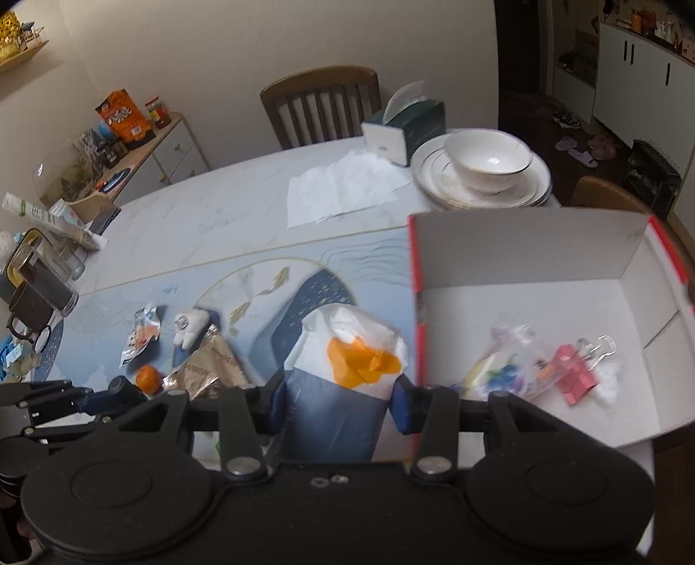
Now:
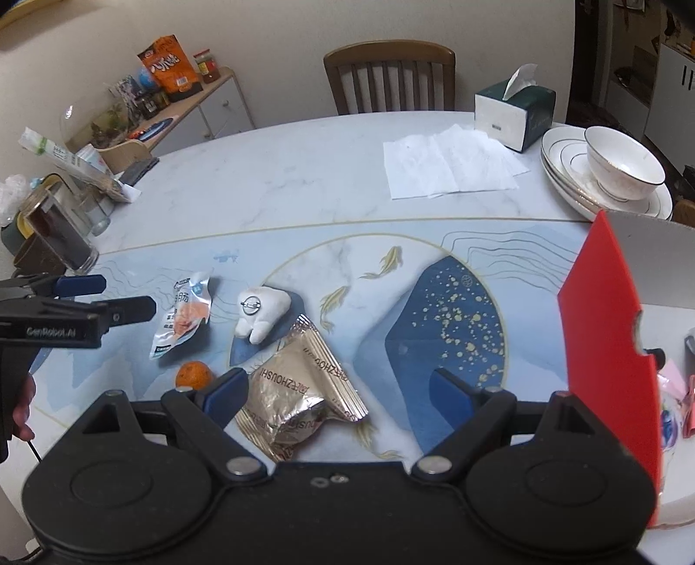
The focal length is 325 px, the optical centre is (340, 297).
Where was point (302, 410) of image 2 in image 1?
[206, 386]
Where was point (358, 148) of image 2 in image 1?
[270, 186]
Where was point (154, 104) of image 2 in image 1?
[114, 153]
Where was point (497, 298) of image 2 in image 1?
[359, 297]
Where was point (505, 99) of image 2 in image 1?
[385, 122]
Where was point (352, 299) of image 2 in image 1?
[251, 310]
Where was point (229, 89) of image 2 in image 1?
[179, 132]
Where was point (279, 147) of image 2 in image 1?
[211, 192]
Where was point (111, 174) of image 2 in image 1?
[82, 224]
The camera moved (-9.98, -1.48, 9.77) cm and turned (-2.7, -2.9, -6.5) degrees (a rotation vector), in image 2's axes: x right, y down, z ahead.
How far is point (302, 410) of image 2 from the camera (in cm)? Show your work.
Match in image 1: (206, 386)
Lens distortion: too large to triangulate
Depth by eye ≈ 20.2 cm
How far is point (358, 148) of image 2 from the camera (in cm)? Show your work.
Match in image 1: (270, 186)
Lens distortion: too large to triangulate
Depth by eye ≈ 44.5 cm
